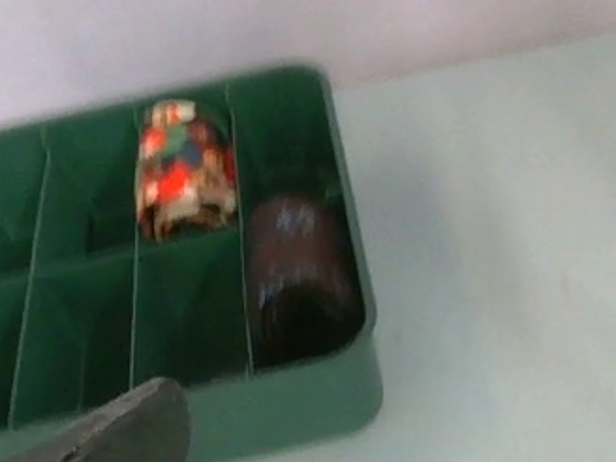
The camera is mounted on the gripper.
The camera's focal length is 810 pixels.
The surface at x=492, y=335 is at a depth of 17.7 inches.
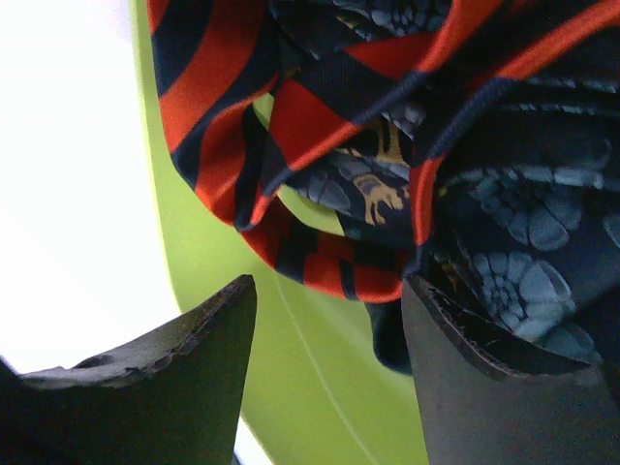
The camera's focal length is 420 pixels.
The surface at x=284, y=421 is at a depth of 8.6 inches.
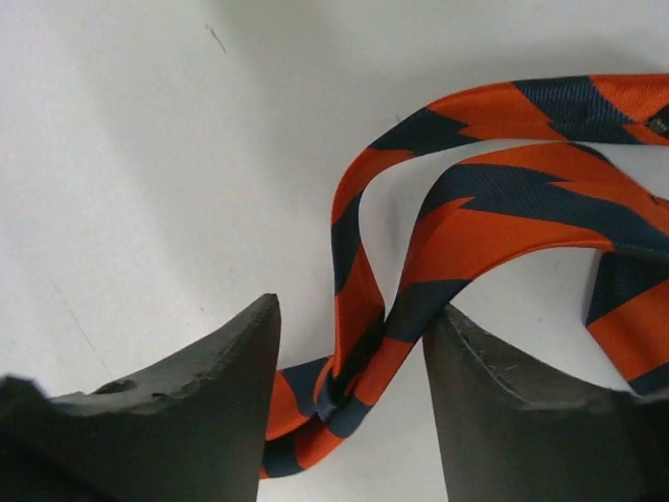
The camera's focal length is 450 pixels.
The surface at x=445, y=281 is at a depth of 5.5 inches.
